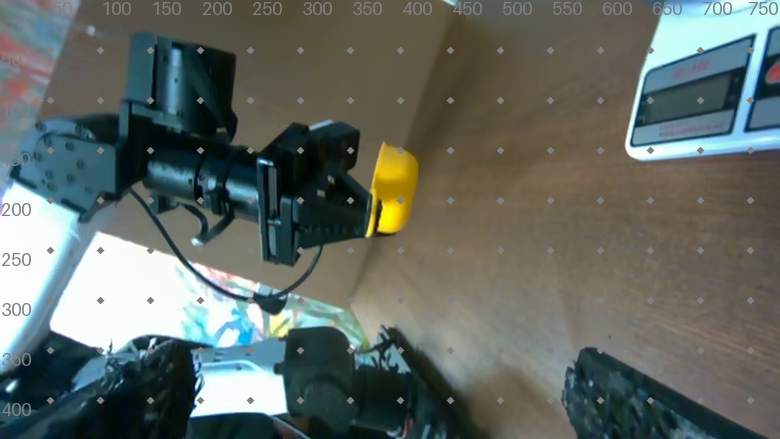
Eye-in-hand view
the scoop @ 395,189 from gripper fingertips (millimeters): 185
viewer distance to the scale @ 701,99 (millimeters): 235
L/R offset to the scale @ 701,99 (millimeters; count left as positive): -188
